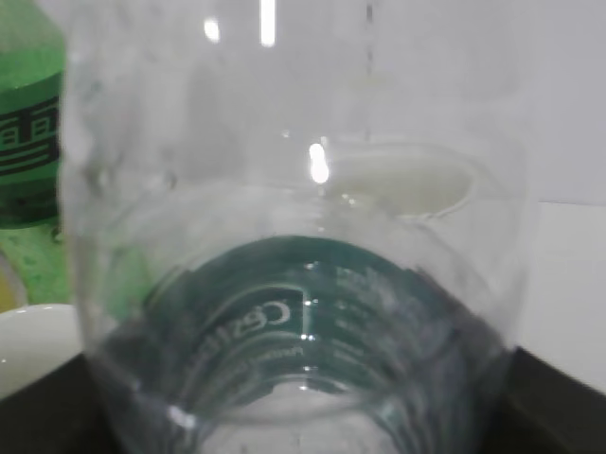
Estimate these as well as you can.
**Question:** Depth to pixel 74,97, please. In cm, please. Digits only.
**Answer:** 32.6

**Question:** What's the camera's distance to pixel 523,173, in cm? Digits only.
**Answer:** 34.5

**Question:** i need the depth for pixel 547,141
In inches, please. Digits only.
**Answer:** 13.0

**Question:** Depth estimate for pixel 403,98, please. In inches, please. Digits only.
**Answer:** 13.4

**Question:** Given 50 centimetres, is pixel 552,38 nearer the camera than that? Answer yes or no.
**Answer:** Yes

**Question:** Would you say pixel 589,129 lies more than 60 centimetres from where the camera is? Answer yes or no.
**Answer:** No

